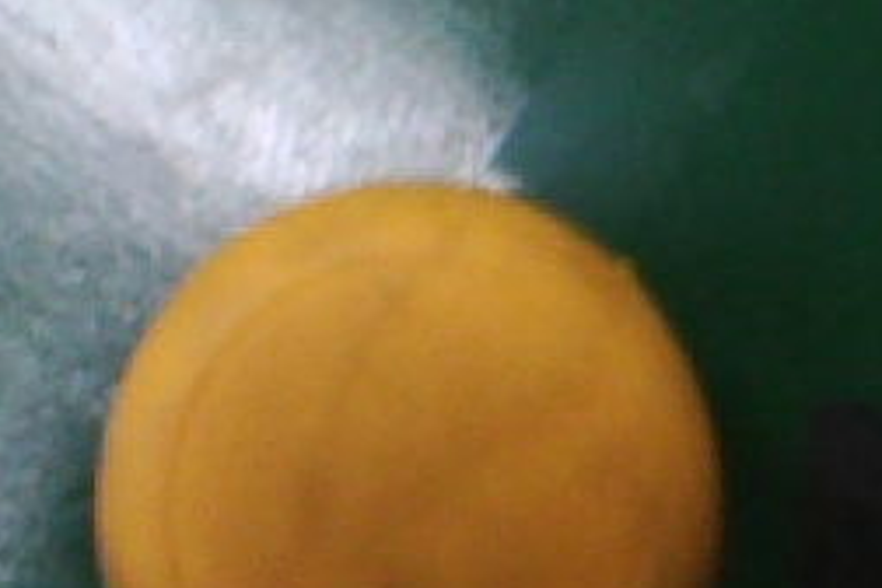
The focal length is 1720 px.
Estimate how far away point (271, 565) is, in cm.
12.8
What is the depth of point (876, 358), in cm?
17.4
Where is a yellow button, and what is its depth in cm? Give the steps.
Pixel: (414, 467)
Edge pixels: (99, 514), (719, 514)
Apparent span = 719 - 99 = 620 px
True span ≈ 4.8 cm
Depth = focal length * true span / apparent span = 1720 * 4.8 / 620 = 13.3 cm
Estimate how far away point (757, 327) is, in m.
0.17
